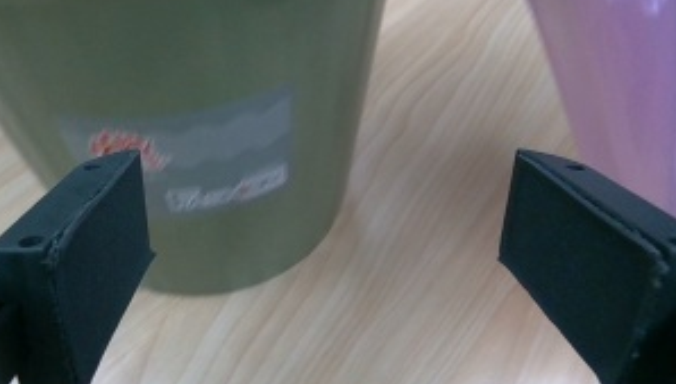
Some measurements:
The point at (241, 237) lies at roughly 22 cm from the camera.
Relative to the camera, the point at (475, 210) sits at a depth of 30 cm.
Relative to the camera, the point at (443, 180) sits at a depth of 31 cm.
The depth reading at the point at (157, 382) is 22 cm.
